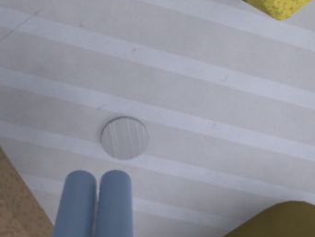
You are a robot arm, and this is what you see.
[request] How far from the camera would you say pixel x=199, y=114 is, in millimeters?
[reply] 179 mm, roughly.
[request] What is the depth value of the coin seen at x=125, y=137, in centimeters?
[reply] Its depth is about 17.7 cm.
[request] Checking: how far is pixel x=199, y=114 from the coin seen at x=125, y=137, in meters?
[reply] Looks like 0.034 m.
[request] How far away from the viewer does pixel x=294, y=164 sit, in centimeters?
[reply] About 19.6 cm.
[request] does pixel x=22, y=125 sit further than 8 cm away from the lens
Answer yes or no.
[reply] Yes
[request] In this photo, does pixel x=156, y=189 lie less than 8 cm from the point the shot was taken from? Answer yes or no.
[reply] No
